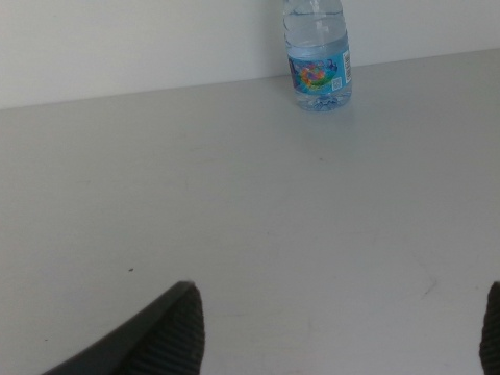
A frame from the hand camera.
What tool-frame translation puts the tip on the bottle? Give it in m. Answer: 0.012 meters to the left, 0.058 meters up and 0.395 meters forward
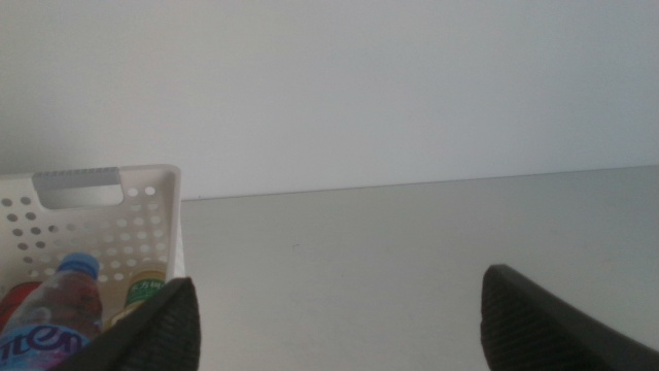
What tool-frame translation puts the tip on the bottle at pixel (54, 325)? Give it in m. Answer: 0.198 meters to the left, 0.138 meters down and 0.173 meters forward
